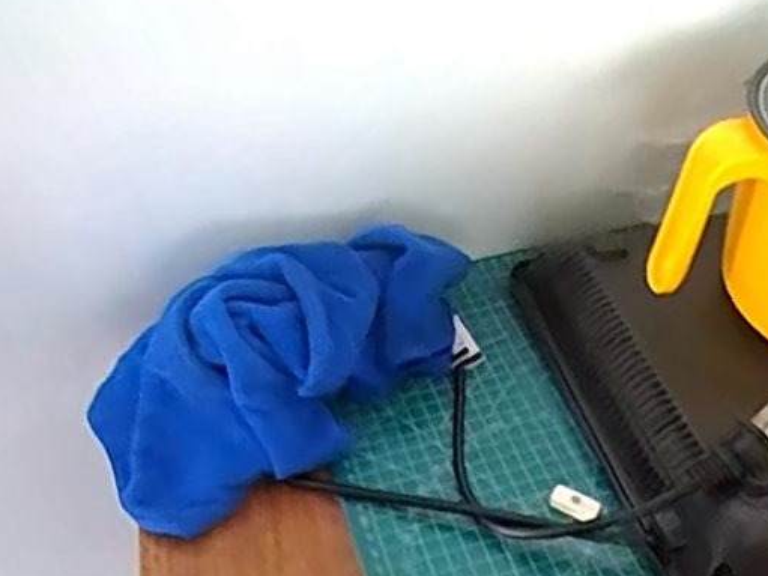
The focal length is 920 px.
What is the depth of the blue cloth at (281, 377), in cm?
52.8
